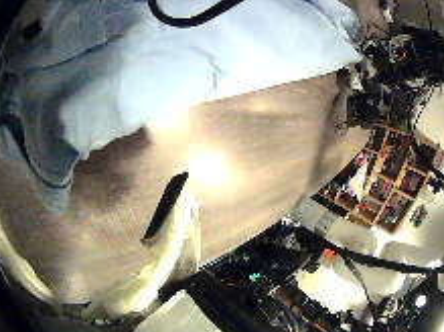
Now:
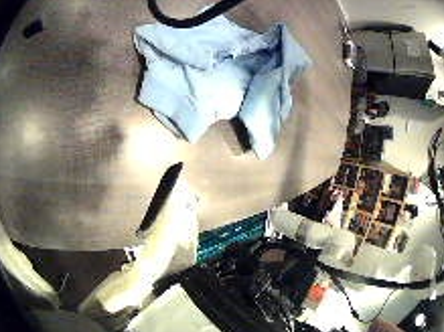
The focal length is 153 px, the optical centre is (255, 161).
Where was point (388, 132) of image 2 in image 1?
[421, 95]
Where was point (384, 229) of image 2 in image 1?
[404, 199]
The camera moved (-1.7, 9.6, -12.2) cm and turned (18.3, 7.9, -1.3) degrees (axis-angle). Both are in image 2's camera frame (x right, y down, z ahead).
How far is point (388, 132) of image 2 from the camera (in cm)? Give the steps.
Same point in image 1: (421, 95)
Lens distortion: too large to triangulate
Depth ≈ 168.7 cm
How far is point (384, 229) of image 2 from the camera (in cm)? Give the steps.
Same point in image 1: (404, 199)
Lens distortion: too large to triangulate
Depth ≈ 175.7 cm
